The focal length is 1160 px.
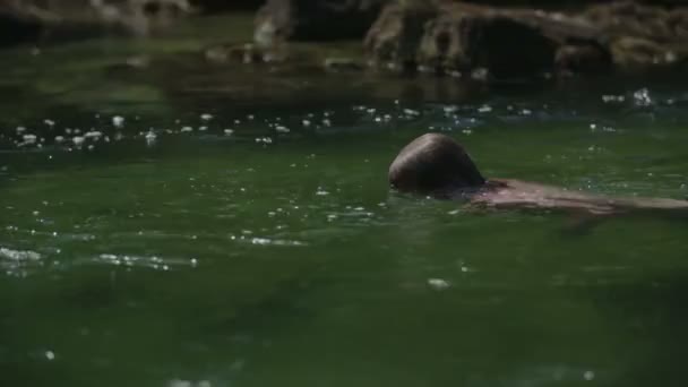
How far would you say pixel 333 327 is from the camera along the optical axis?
586cm

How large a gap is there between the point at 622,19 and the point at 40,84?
994 centimetres

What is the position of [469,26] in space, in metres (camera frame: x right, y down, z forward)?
(1.83, -2.45, 17.06)

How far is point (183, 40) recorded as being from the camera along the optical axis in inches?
868

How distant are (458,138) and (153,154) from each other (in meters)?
3.08

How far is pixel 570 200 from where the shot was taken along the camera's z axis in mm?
8172

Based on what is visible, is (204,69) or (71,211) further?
(204,69)

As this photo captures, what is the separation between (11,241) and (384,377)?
3440mm

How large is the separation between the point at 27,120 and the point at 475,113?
17.0 ft

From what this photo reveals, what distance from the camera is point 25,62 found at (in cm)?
1914

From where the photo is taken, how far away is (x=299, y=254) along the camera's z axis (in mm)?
7234

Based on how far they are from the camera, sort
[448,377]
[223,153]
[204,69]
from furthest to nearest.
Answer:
[204,69] → [223,153] → [448,377]

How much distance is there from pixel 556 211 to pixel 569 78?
8601mm

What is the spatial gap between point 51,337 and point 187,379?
987 mm

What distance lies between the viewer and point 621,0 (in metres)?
23.3

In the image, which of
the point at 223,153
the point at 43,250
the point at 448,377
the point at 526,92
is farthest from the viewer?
the point at 526,92

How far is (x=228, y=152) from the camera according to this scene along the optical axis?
11.2m

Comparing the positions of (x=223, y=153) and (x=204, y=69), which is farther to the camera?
(x=204, y=69)

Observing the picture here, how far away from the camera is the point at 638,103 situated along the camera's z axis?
544 inches

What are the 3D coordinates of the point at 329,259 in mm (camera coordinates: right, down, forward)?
(-86, 404, 7105)

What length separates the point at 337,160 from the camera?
34.9 feet

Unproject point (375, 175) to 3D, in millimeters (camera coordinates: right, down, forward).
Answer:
(263, -148, 9828)

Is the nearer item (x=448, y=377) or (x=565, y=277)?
(x=448, y=377)
